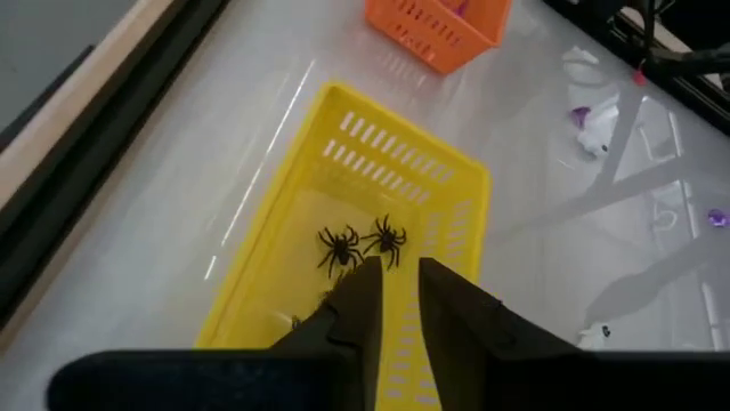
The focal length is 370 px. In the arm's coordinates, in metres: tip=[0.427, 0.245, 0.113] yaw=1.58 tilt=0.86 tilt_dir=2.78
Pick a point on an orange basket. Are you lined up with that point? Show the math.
Orange basket: at (447, 30)
Going straight down, the gripper lands at: (309, 322)
Error right in the picture: about 0.082 m
Error up in the picture: about 0.211 m
Picture right, in the arm's axes = (cos(yaw), sin(yaw)) = (cos(1.58), sin(1.58)) = (-0.009, 1.000)
Picture up, in the arm's axes = (-sin(yaw), cos(yaw)) = (-1.000, -0.009)
Move = error right * picture right + error up * picture up = 0.082 * (-0.009, 1.000) + 0.211 * (-1.000, -0.009) = (-0.212, 0.080) m
New position = tip + move = (0.427, 0.245) + (-0.212, 0.080) = (0.215, 0.325) m
Distance to move = sqrt((-0.212)^2 + 0.080^2) = 0.227 m
Lined up (within 0.02 m)? 0.227 >= 0.02, so no
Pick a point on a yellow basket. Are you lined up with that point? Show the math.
Yellow basket: at (366, 170)
Going straight down, the gripper lands at: (309, 322)
Error right in the picture: about 0.028 m
Error up in the picture: about 0.094 m
Picture right, in the arm's axes = (cos(yaw), sin(yaw)) = (cos(1.58), sin(1.58)) = (-0.009, 1.000)
Picture up, in the arm's axes = (-sin(yaw), cos(yaw)) = (-1.000, -0.009)
Move = error right * picture right + error up * picture up = 0.028 * (-0.009, 1.000) + 0.094 * (-1.000, -0.009) = (-0.094, 0.027) m
New position = tip + move = (0.427, 0.245) + (-0.094, 0.027) = (0.333, 0.272) m
Distance to move = sqrt((-0.094)^2 + 0.027^2) = 0.098 m
Lined up (within 0.02 m)? 0.098 >= 0.02, so no
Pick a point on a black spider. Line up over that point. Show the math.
Black spider: at (391, 240)
Going straight down, the gripper lands at: (309, 322)
Error right in the picture: about 0.049 m
Error up in the picture: about 0.052 m
Picture right, in the arm's axes = (cos(yaw), sin(yaw)) = (cos(1.58), sin(1.58)) = (-0.009, 1.000)
Picture up, in the arm's axes = (-sin(yaw), cos(yaw)) = (-1.000, -0.009)
Move = error right * picture right + error up * picture up = 0.049 * (-0.009, 1.000) + 0.052 * (-1.000, -0.009) = (-0.052, 0.049) m
New position = tip + move = (0.427, 0.245) + (-0.052, 0.049) = (0.375, 0.294) m
Distance to move = sqrt((-0.052)^2 + 0.049^2) = 0.071 m
Lined up already (within 0.02 m)? 0.071 >= 0.02, so no
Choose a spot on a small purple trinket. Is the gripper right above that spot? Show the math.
Small purple trinket: at (578, 113)
Going straight down, the gripper lands at: (309, 322)
Error right in the picture: about 0.280 m
Error up in the picture: about 0.228 m
Picture right, in the arm's axes = (cos(yaw), sin(yaw)) = (cos(1.58), sin(1.58)) = (-0.009, 1.000)
Picture up, in the arm's axes = (-sin(yaw), cos(yaw)) = (-1.000, -0.009)
Move = error right * picture right + error up * picture up = 0.280 * (-0.009, 1.000) + 0.228 * (-1.000, -0.009) = (-0.231, 0.278) m
New position = tip + move = (0.427, 0.245) + (-0.231, 0.278) = (0.196, 0.523) m
Distance to move = sqrt((-0.231)^2 + 0.278^2) = 0.361 m
Lined up (within 0.02 m)? 0.361 >= 0.02, so no
